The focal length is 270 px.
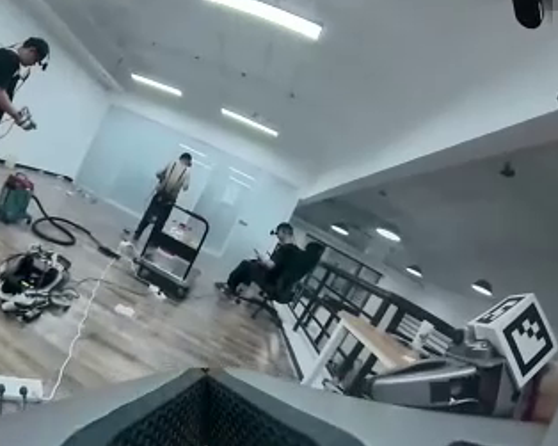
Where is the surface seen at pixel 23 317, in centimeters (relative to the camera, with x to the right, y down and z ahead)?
(-125.8, 48.1, 91.1)

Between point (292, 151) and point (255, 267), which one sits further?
point (292, 151)

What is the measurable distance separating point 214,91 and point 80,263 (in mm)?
5165

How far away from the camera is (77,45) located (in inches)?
139.58

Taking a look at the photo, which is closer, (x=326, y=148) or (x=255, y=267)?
(x=255, y=267)

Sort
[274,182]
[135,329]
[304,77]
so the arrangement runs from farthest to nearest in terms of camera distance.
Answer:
[274,182] > [304,77] > [135,329]

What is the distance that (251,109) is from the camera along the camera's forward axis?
20.226 ft

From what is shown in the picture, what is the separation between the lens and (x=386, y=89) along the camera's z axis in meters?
3.77

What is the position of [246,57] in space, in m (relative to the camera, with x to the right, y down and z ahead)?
(-0.451, -2.955, 4.441)

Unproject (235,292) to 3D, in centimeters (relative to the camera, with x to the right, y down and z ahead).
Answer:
(-56.2, 93.8, 353.1)

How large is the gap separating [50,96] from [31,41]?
3.78 m

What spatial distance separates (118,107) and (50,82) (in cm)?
177.7

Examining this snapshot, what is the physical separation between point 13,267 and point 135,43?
225.56 inches

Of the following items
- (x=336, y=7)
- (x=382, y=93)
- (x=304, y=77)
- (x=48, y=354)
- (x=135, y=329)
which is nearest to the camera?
(x=48, y=354)

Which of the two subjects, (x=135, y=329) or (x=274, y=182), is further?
(x=274, y=182)

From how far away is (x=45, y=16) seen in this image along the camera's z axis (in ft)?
9.20

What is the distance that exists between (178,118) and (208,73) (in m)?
1.19

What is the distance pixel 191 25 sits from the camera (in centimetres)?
388.7

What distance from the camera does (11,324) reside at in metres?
0.82

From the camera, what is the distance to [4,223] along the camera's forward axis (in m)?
1.61

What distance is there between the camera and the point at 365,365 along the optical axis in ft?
6.35

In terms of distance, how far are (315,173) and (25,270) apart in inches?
219.47

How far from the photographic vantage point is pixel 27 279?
114.3 centimetres
